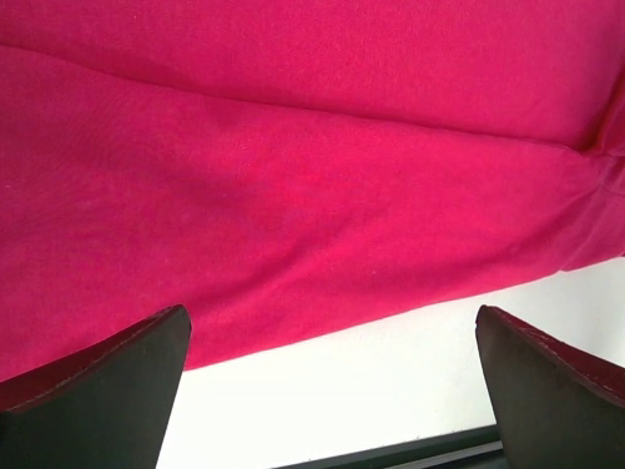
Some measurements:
(1) Identify the one closer to the camera: the spot at pixel <280, 160> or the spot at pixel <384, 447>.
Solution: spot at pixel <280, 160>
(2) What's the distance from my viewpoint to the spot at pixel <442, 38>, in inches? No need to be exact. Just the number.
Solution: 10
(3) With the spot at pixel <251, 286> as zero, what's the depth of the spot at pixel <578, 31>, in inches? No need to be exact. Just the number.
Solution: 3
(4) From the camera's point of view, is the spot at pixel <422, 231> more than 6.1 inches away?
Solution: yep
(5) Find the distance between the spot at pixel <14, 72> and the camera. (Unit: inches) No need to be exact. Just the number.
Solution: 6
